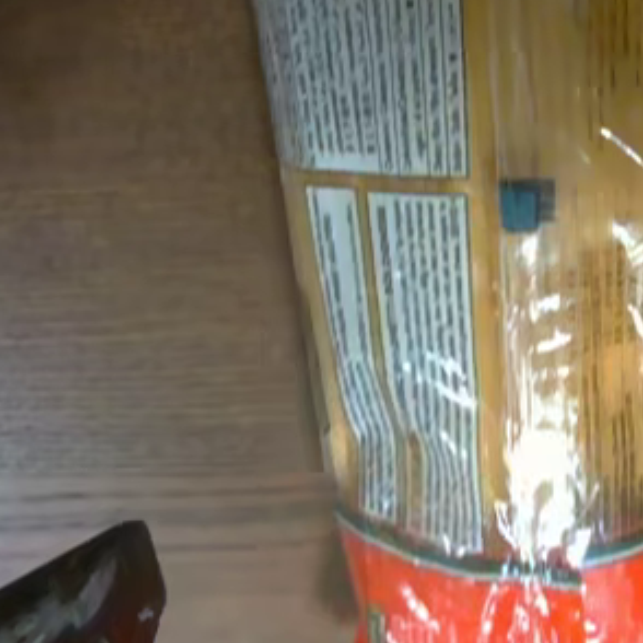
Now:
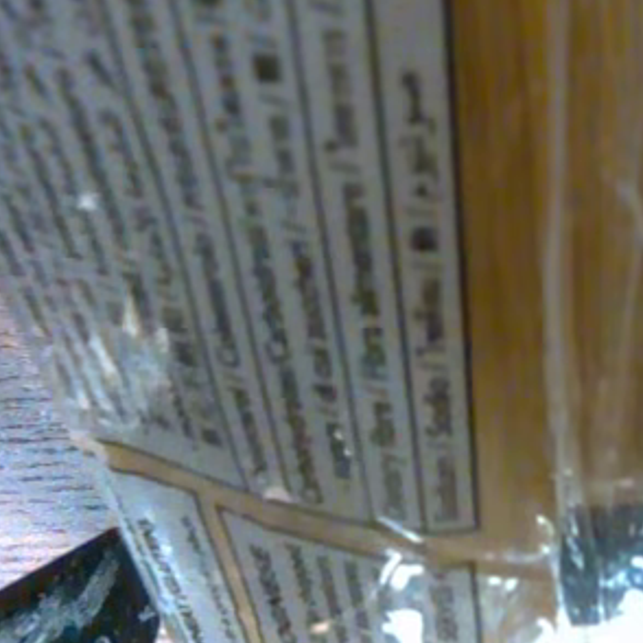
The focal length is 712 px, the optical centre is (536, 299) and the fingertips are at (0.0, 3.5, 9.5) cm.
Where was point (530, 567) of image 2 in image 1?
[487, 197]
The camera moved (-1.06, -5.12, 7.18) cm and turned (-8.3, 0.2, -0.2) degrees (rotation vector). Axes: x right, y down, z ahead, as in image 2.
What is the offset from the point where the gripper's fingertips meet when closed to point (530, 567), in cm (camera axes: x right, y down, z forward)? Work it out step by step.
Match in image 1: (487, 197)
Lens distortion: small
With the camera's turn undone = (487, 197) rotated by (8.3, -0.2, 0.2) degrees = (483, 89)
Parallax in y = 89 - 567 = -478 px
Pixels from centre = 89 - 299 = -210 px
Depth = (focal length × move down - pixels from centre × move ahead) / parallax = (712 × (-5.12) - (-210) × 7.18) / (-478) = (-3645.44 - (-1507.8)) / (-478) = -2137.64 / (-478) = 4.5 cm
Right of the camera = (x - centre x) × depth / focal length = (530 - 536) × 4.5 / 712 = 0.0 cm
Down from the camera = (y - centre y) × depth / focal length = (567 - 299) × 4.5 / 712 = 1.7 cm
Offset = (right, down, depth) - fingertips = (0.0, 1.7, 4.5) - (0.0, 3.5, 9.5) = (0.0, -1.8, -5.0) cm
Between the fingers? no
